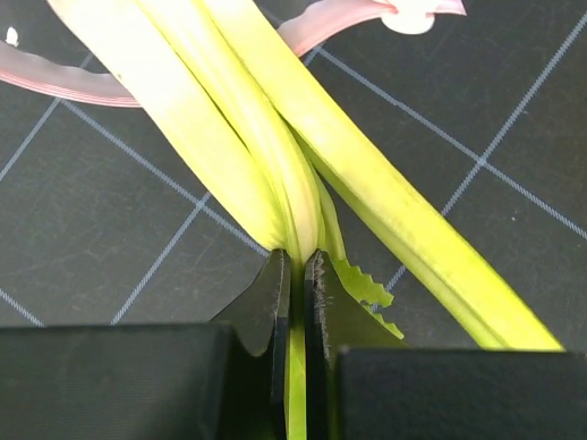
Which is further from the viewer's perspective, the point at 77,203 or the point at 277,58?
the point at 77,203

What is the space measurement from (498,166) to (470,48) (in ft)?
0.216

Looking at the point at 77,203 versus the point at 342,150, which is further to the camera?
the point at 77,203

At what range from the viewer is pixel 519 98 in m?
0.232

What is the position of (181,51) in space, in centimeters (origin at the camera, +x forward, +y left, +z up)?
(13.9, 3.5, 5.3)

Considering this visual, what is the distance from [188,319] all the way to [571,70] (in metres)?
0.246

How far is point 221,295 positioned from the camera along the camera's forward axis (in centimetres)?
24.3

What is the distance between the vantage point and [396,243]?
14.1 cm

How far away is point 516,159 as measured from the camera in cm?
23.1

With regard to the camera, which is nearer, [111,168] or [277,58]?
[277,58]

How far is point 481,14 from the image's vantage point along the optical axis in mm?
235

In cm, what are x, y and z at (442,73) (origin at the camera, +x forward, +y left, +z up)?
(23.6, -8.1, 8.0)

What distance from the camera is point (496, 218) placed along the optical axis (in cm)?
23.1

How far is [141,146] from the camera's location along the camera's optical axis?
0.250 m

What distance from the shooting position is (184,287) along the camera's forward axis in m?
0.245

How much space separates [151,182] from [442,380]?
23.7cm

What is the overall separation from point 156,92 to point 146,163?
0.114 m

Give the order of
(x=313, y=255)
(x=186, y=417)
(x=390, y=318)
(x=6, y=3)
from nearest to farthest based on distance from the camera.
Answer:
1. (x=186, y=417)
2. (x=313, y=255)
3. (x=390, y=318)
4. (x=6, y=3)

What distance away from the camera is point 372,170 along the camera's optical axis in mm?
136

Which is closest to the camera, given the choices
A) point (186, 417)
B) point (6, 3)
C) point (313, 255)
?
point (186, 417)

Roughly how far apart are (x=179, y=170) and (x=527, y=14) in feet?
0.684

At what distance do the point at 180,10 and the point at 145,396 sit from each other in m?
0.131

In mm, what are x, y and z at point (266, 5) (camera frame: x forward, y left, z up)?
(245, 15, 120)
